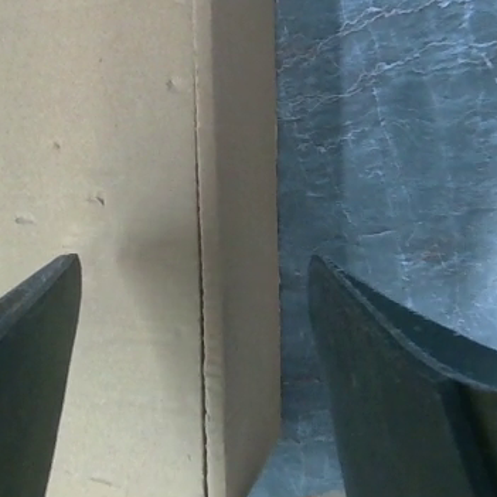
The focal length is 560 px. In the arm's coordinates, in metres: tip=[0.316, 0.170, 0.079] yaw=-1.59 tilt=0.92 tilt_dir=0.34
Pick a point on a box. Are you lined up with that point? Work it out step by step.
Box: at (0, 91)
Going straight down, the gripper lands at: (201, 266)
Error right in the picture ≈ -0.070 m
Error up in the picture ≈ 0.053 m
Picture right, in the arm's axes = (cos(yaw), sin(yaw)) = (cos(-1.59), sin(-1.59)) = (-0.019, -1.000)
Picture up, in the arm's axes = (-sin(yaw), cos(yaw)) = (1.000, -0.019)
Move = error right × picture right + error up × picture up = -0.070 × (-0.019, -1.000) + 0.053 × (1.000, -0.019) = (0.054, 0.069) m
Goal = tip + move = (0.316, 0.170) + (0.054, 0.069) = (0.370, 0.239) m
Length of the move = √(0.054² + 0.069²) = 0.088 m
Lined up (within 0.02 m)? 0.088 ≥ 0.02, so no
